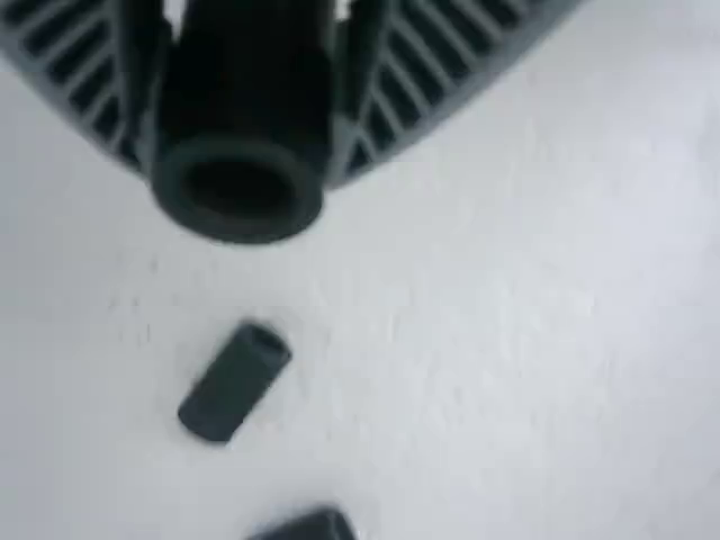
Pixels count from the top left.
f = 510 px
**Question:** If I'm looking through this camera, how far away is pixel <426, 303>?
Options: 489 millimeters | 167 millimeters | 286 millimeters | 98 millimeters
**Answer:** 286 millimeters

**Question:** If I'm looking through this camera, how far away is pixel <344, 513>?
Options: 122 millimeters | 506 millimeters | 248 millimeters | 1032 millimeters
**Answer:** 248 millimeters

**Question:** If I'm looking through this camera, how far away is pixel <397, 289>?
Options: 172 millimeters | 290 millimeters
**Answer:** 290 millimeters

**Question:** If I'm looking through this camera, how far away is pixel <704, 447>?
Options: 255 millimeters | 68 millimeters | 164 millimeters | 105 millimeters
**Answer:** 255 millimeters

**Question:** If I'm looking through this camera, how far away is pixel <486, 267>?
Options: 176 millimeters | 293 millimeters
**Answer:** 293 millimeters

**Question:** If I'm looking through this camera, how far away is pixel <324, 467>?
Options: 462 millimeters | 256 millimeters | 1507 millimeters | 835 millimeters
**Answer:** 256 millimeters

